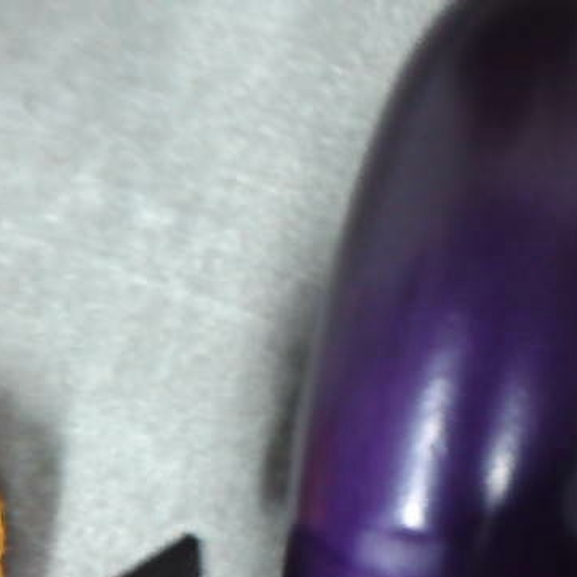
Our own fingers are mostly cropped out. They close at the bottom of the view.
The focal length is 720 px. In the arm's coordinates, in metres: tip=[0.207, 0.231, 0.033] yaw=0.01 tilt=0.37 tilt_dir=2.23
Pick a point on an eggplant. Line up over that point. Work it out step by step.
Eggplant: at (489, 400)
Where the gripper would land: (395, 554)
Error right in the picture ≈ 0.018 m
Error up in the picture ≈ 0.031 m
Picture right, in the arm's axes = (cos(yaw), sin(yaw)) = (cos(0.01), sin(0.01)) = (1.000, 0.010)
Picture up, in the arm's axes = (-sin(yaw), cos(yaw)) = (-0.010, 1.000)
Move = error right × picture right + error up × picture up = 0.018 × (1.000, 0.010) + 0.031 × (-0.010, 1.000) = (0.018, 0.031) m
Target = tip + move = (0.207, 0.231) + (0.018, 0.031) = (0.225, 0.262) m
Distance to move = √(0.018² + 0.031²) = 0.036 m
Lined up before the move (within 0.02 m)? 0.036 ≥ 0.02, so no
